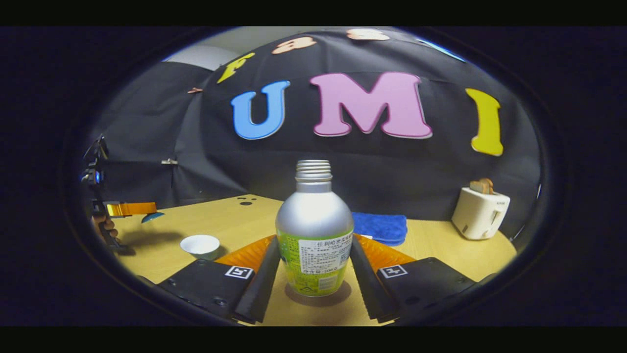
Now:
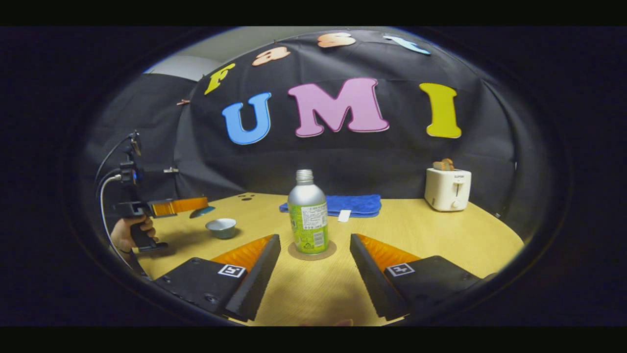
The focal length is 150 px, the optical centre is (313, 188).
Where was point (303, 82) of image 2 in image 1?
[330, 71]
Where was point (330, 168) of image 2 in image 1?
[353, 178]
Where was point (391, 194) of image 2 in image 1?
[417, 215]
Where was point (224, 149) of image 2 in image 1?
[229, 143]
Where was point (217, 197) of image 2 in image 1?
[216, 197]
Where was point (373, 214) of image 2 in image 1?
[399, 242]
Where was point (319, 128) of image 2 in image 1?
[345, 127]
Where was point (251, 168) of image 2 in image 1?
[256, 167]
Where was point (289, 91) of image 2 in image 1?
[311, 80]
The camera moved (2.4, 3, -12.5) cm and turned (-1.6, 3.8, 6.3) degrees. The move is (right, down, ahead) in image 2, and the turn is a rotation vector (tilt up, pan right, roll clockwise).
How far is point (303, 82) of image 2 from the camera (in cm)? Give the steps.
Same point in image 1: (330, 71)
Lens distortion: too large to triangulate
Estimated depth ≈ 45.7 cm
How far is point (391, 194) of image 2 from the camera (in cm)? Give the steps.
Same point in image 1: (417, 215)
Lens distortion: too large to triangulate
Estimated depth ≈ 55.9 cm
